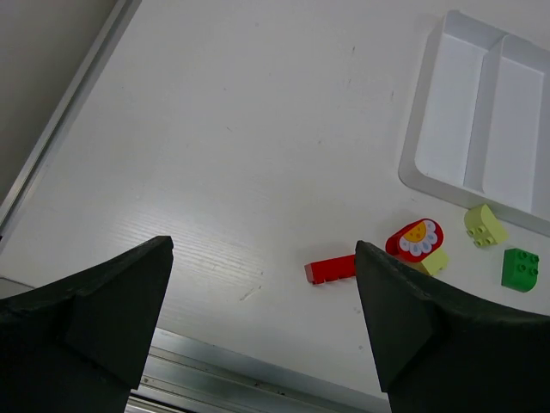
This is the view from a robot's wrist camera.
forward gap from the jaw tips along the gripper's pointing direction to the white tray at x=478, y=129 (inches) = 11.9
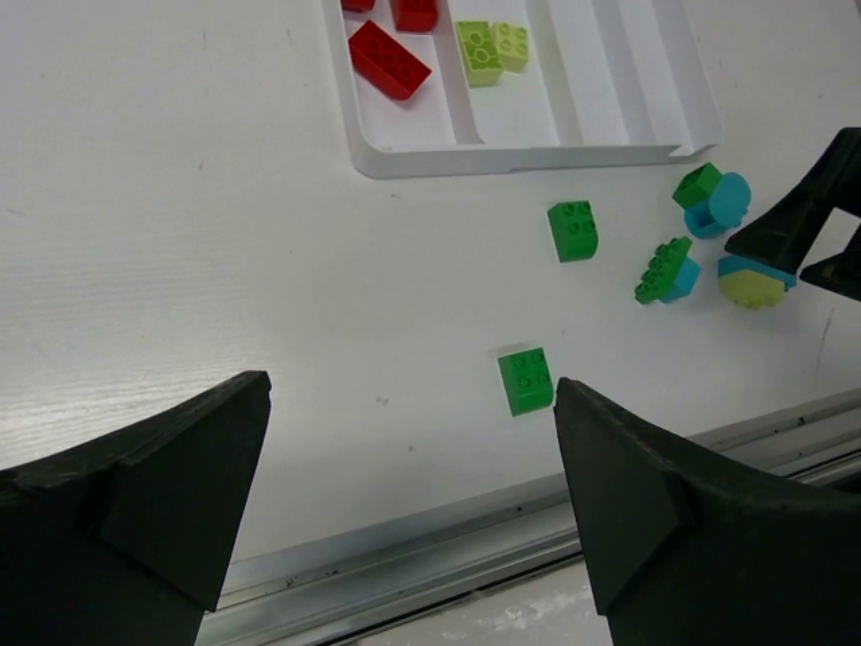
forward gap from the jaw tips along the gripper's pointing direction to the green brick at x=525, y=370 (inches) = 6.0
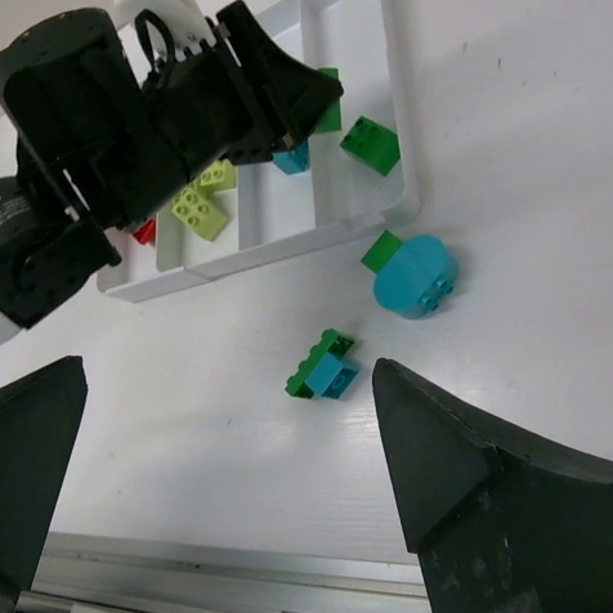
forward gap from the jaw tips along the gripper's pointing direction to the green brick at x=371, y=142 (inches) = 11.8
